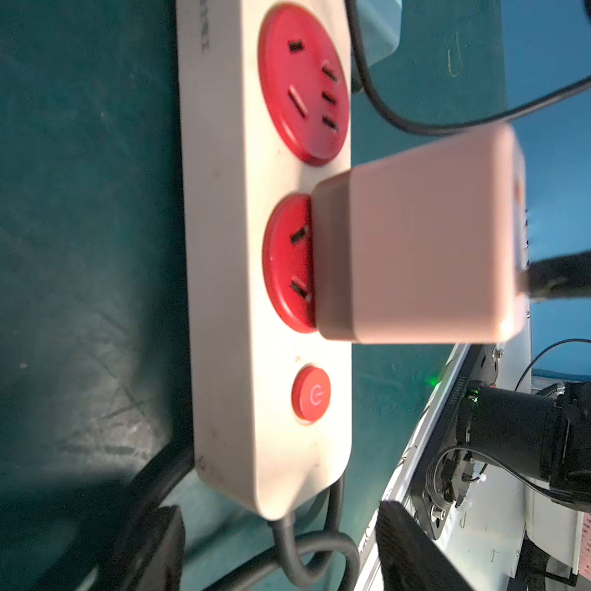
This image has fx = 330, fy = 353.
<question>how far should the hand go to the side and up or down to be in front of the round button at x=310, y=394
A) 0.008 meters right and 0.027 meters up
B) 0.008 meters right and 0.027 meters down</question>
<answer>A</answer>
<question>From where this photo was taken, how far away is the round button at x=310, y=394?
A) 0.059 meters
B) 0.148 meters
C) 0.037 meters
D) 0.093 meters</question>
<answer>D</answer>
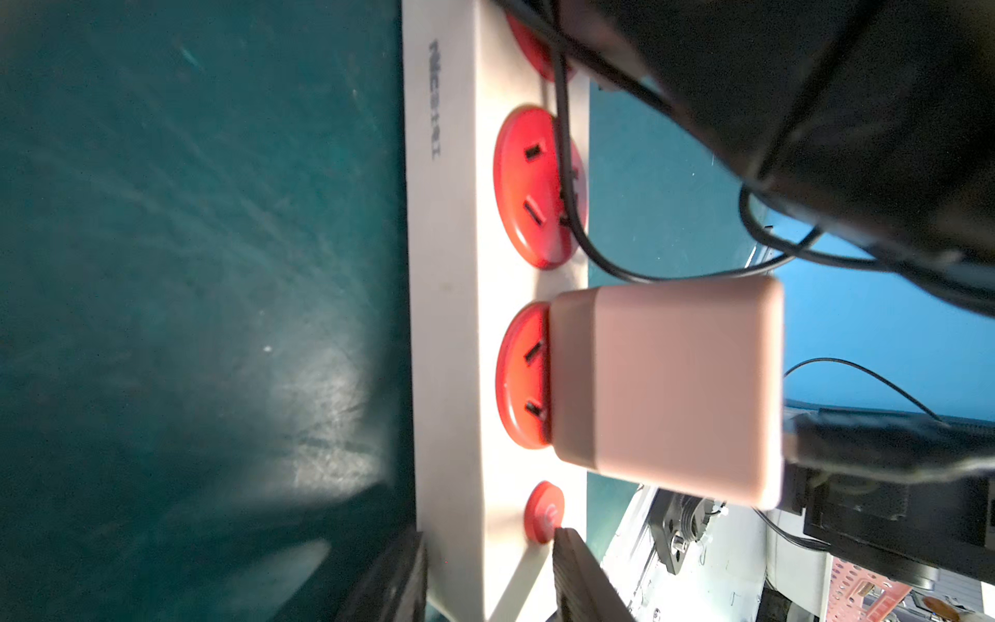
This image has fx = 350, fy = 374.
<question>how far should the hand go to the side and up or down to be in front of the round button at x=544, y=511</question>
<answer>0.014 meters right and 0.007 meters up</answer>
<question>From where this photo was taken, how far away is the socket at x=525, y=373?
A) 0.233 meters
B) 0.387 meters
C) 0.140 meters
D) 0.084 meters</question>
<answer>D</answer>
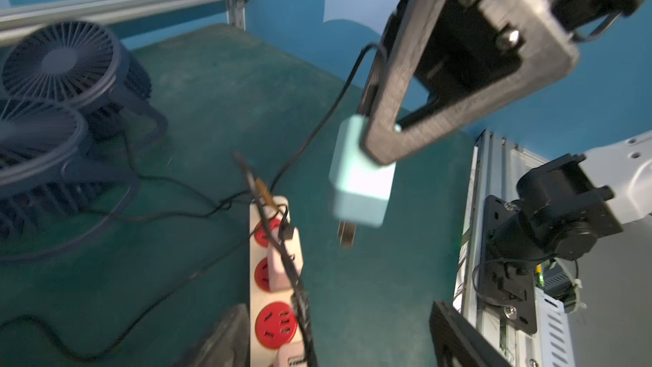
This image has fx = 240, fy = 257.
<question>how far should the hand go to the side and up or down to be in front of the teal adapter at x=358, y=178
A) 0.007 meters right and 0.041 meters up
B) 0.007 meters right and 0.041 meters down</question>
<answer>A</answer>
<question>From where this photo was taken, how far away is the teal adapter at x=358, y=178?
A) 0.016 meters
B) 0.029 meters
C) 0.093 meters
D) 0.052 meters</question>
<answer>C</answer>
